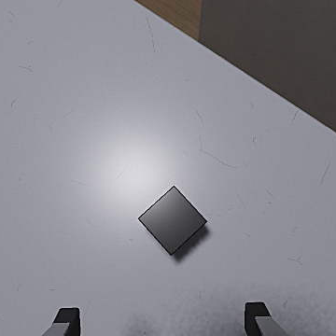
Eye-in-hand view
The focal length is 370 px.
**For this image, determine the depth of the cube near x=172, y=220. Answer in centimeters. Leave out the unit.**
23.9

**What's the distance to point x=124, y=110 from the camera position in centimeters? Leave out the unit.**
28.8

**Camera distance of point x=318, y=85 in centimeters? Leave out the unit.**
80.0

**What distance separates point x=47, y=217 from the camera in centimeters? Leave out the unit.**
27.4

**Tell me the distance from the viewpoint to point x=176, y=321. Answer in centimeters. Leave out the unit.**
25.7

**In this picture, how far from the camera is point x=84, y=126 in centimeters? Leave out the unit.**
28.7

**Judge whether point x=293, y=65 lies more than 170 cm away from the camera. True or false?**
False

